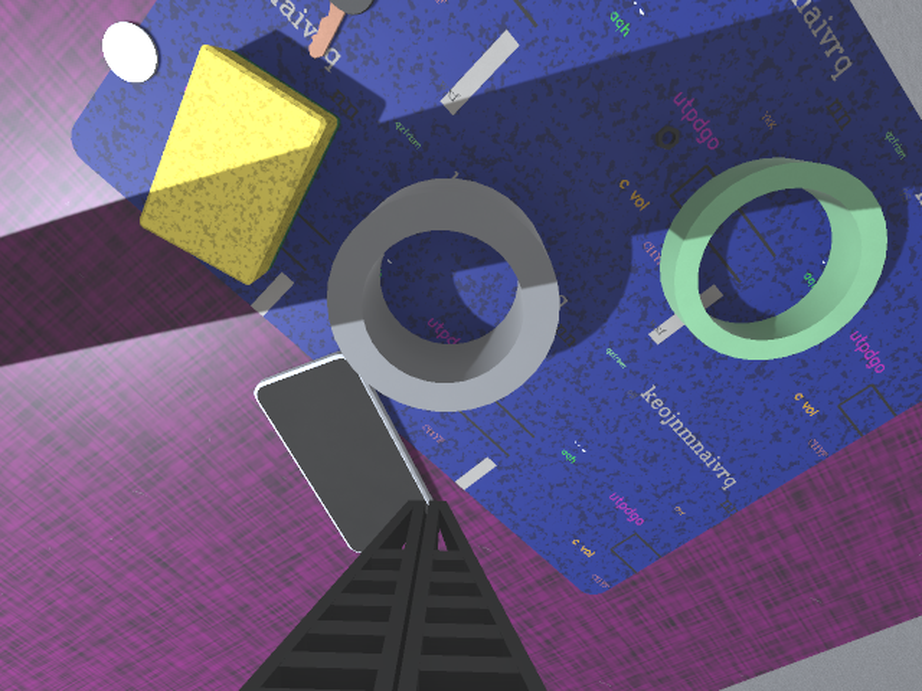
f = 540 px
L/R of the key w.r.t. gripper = left
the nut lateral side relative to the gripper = right
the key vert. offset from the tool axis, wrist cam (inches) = 5.0 up
